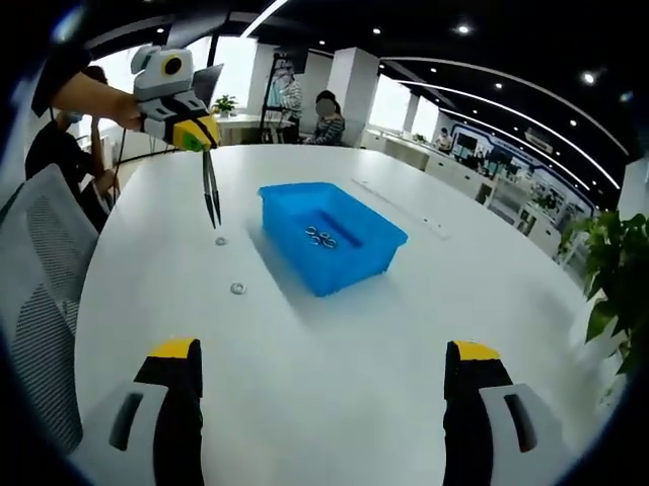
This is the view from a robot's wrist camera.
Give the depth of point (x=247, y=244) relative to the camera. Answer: Approx. 0.255m
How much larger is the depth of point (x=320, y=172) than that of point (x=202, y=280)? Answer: Approx. 0.361m
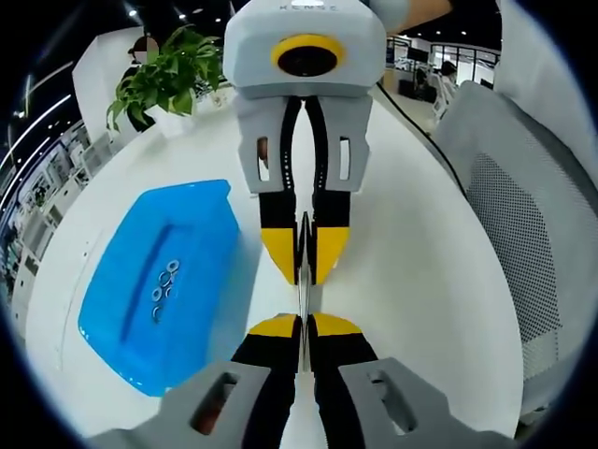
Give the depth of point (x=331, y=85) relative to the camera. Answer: Approx. 0.081m
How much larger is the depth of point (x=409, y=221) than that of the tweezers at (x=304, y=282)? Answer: Approx. 0.030m
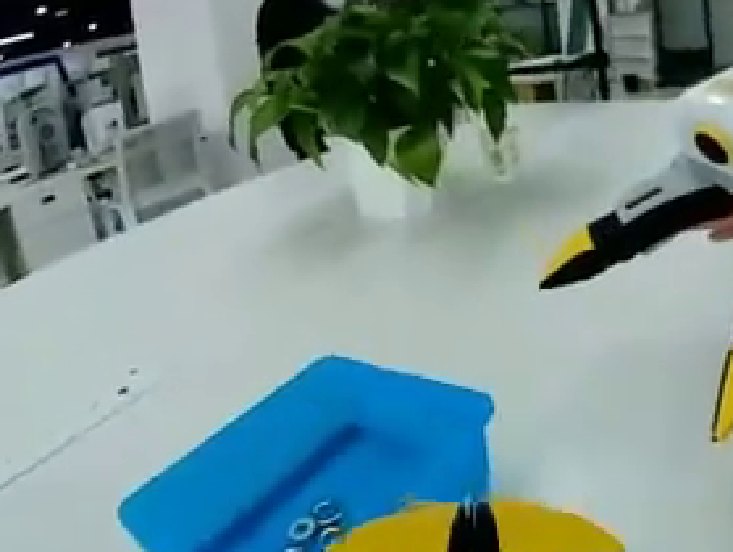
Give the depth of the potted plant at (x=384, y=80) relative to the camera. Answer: Approx. 0.614m
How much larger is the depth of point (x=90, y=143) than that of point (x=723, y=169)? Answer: Approx. 2.969m
